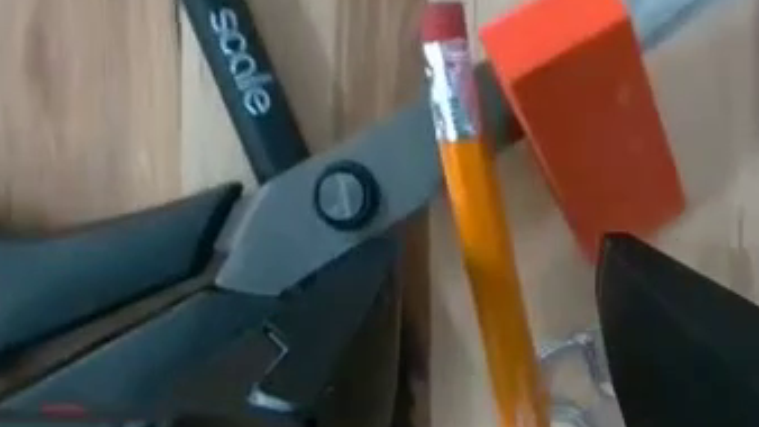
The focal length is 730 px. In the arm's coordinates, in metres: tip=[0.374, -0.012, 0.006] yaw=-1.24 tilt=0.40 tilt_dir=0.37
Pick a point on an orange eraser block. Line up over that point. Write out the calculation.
Orange eraser block: at (584, 104)
Spot straight below the gripper: (514, 273)
Error right in the picture: about 0.011 m
Error up in the picture: about 0.025 m
Picture right, in the arm's axes = (cos(yaw), sin(yaw)) = (cos(-1.24), sin(-1.24)) = (0.325, -0.946)
Picture up, in the arm's axes = (-sin(yaw), cos(yaw)) = (0.946, 0.325)
Move = error right * picture right + error up * picture up = 0.011 * (0.325, -0.946) + 0.025 * (0.946, 0.325) = (0.027, -0.002) m
New position = tip + move = (0.374, -0.012) + (0.027, -0.002) = (0.401, -0.014) m
Length of the move = sqrt(0.027^2 + (-0.002)^2) = 0.027 m
Lined up before moving (within 0.02 m)? 0.027 >= 0.02, so no
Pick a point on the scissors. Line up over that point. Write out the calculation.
Scissors: at (129, 239)
Spot straight below the gripper: (514, 273)
Error right in the picture: about -0.062 m
Error up in the picture: about 0.004 m
Picture right, in the arm's axes = (cos(yaw), sin(yaw)) = (cos(-1.24), sin(-1.24)) = (0.325, -0.946)
Picture up, in the arm's axes = (-sin(yaw), cos(yaw)) = (0.946, 0.325)
Move = error right * picture right + error up * picture up = -0.062 * (0.325, -0.946) + 0.004 * (0.946, 0.325) = (-0.016, 0.060) m
New position = tip + move = (0.374, -0.012) + (-0.016, 0.060) = (0.358, 0.048) m
Length of the move = sqrt((-0.016)^2 + 0.060^2) = 0.062 m
Lined up before moving (within 0.02 m)? 0.062 >= 0.02, so no
